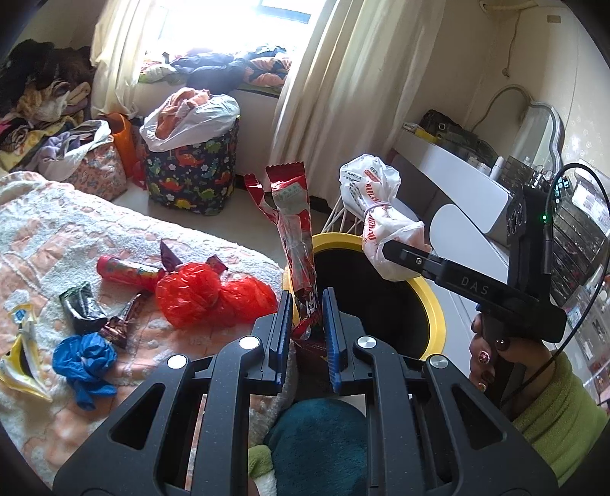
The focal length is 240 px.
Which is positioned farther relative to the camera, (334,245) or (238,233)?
(238,233)

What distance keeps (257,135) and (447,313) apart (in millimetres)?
1287

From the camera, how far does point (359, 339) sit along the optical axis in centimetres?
8.0

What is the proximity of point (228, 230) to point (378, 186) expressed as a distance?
3.375 ft

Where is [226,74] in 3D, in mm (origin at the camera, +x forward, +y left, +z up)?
(1019, 437, 943)

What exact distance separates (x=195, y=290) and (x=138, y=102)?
171.0 centimetres

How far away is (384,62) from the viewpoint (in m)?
0.892

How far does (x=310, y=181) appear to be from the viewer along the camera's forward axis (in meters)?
1.372

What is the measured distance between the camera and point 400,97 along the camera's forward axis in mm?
1023

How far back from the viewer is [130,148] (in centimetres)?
111.5

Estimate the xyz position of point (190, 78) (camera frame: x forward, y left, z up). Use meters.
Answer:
(1.036, 0.686, 0.996)

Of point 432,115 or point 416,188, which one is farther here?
point 416,188

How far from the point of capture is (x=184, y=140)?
0.858 m

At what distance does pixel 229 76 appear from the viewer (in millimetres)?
1033

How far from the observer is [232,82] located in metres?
1.067

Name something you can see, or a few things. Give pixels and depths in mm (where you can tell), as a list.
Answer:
- red wrapper (294, 214)
- quilted bed (114, 237): 260 mm

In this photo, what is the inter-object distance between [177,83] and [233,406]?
1.675m
